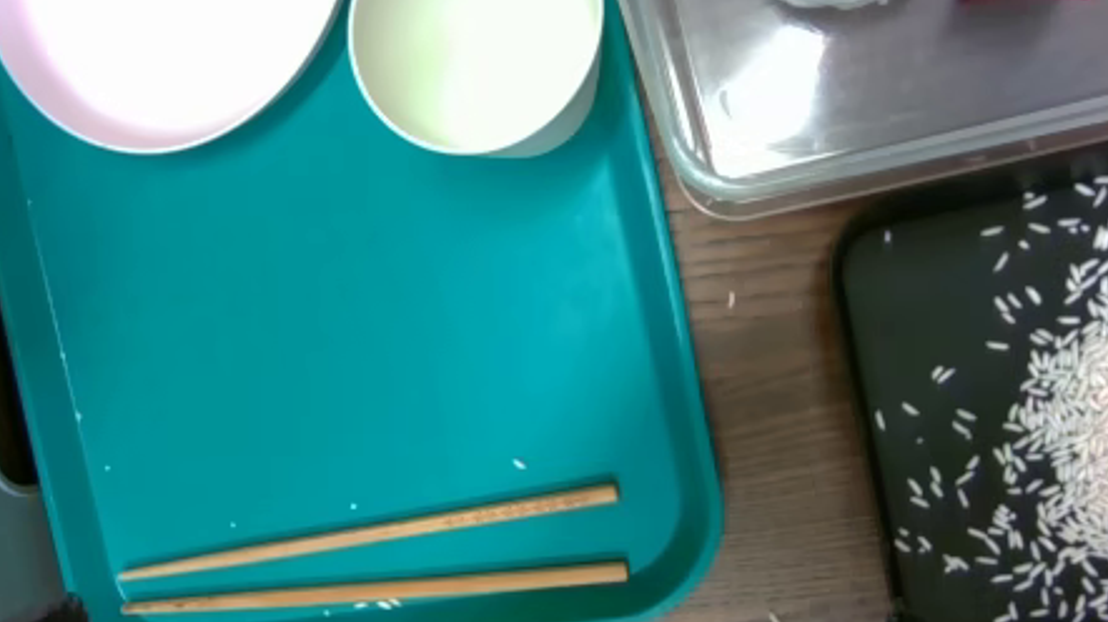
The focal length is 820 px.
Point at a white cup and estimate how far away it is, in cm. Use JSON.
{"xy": [480, 3], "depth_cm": 24.1}
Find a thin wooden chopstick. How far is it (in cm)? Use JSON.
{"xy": [597, 495], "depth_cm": 32.1}
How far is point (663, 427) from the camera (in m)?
0.315
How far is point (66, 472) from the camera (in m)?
0.386
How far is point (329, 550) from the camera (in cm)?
35.9
